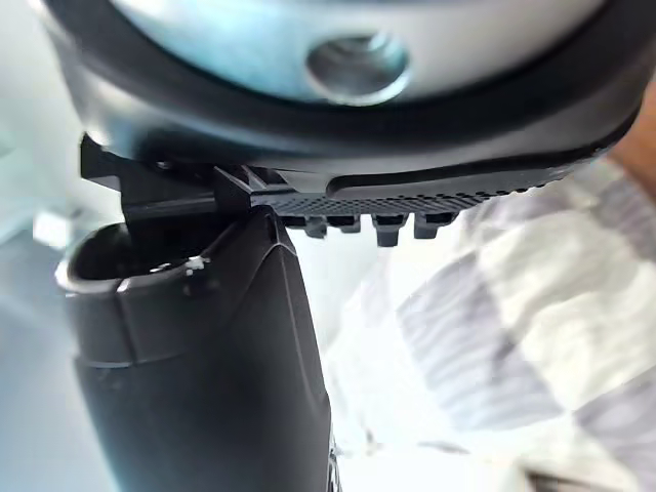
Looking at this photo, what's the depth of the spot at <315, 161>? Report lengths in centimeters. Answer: Approximately 5.7 cm.
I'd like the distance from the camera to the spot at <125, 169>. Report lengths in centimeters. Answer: It's roughly 6.0 cm from the lens.
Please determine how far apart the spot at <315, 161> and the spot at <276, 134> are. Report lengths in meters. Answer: It comes to 0.008 m.
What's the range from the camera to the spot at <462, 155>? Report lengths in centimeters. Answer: The depth is 5.5 cm.
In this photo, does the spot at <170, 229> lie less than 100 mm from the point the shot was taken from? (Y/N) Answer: Y
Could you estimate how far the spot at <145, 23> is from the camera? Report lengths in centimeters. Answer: I'd estimate 4.3 cm.
